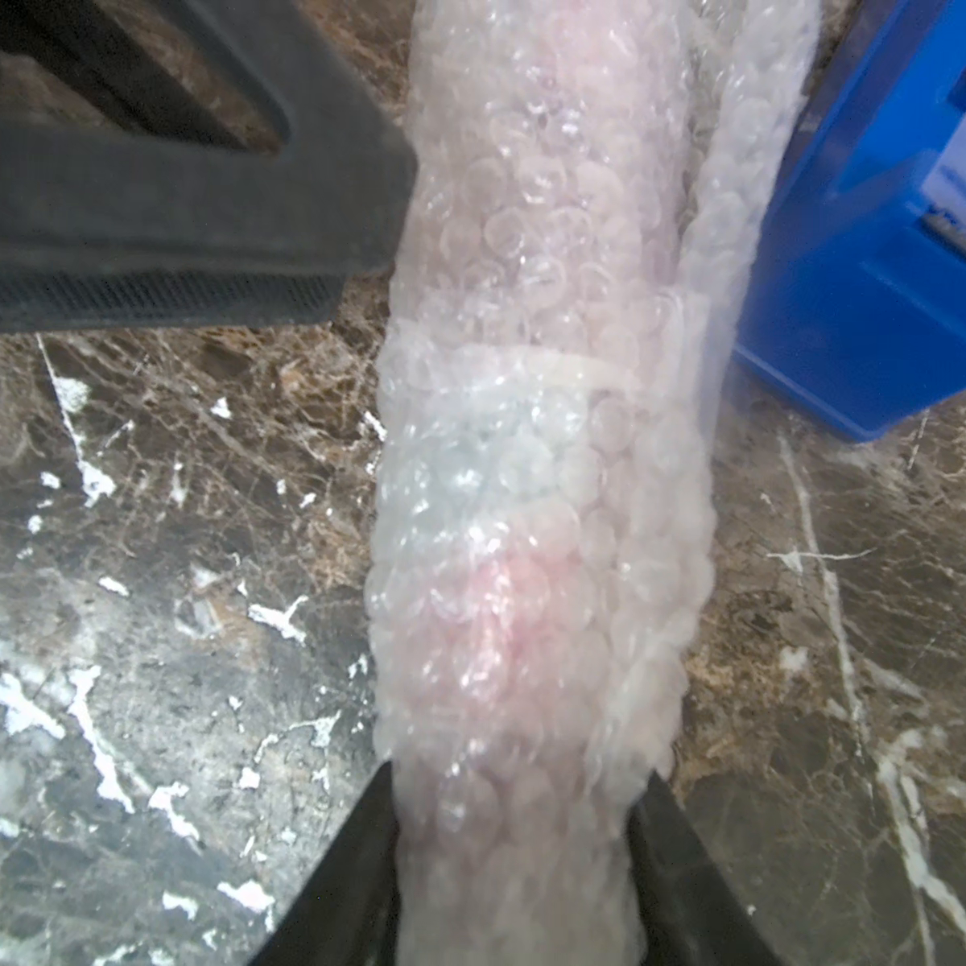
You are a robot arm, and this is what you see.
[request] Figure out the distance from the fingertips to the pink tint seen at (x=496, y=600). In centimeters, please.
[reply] About 3.7 centimeters.
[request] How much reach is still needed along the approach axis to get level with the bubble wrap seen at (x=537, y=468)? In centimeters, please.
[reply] About 1.5 centimeters.
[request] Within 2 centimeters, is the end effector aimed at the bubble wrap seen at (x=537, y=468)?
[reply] No.
